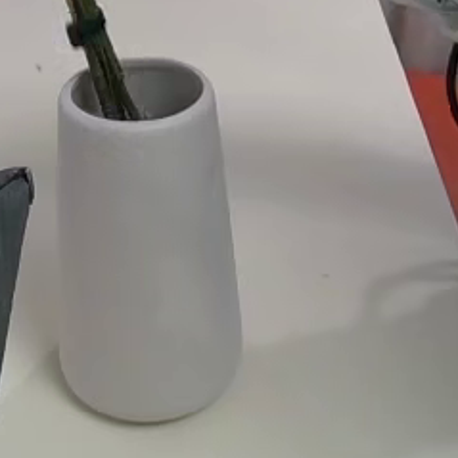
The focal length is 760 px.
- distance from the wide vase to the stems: 7.5 centimeters
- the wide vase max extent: 15.2 centimeters
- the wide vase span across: 6.9 centimeters
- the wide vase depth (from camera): 28.5 centimeters
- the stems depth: 27.4 centimeters
